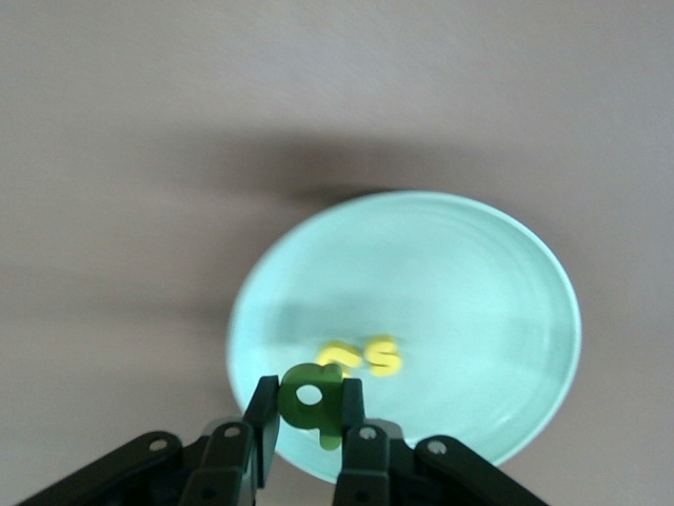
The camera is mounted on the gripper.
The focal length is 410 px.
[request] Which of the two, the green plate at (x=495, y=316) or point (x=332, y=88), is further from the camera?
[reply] The green plate at (x=495, y=316)
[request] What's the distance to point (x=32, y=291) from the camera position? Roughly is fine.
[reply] 10 inches
